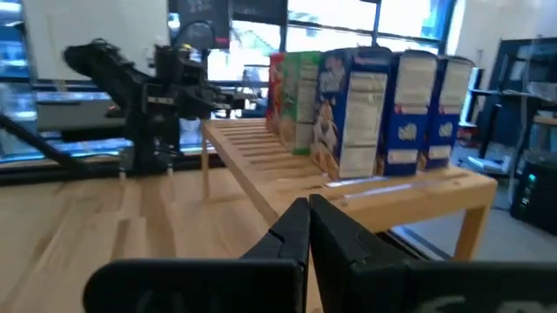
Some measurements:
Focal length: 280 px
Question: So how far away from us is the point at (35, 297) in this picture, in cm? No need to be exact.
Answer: 33cm

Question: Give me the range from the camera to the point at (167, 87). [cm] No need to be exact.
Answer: 55cm

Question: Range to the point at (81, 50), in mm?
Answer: 691mm

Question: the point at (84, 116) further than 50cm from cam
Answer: yes

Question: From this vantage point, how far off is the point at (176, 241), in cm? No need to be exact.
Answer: 45cm

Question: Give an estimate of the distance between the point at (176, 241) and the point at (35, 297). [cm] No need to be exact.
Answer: 17cm

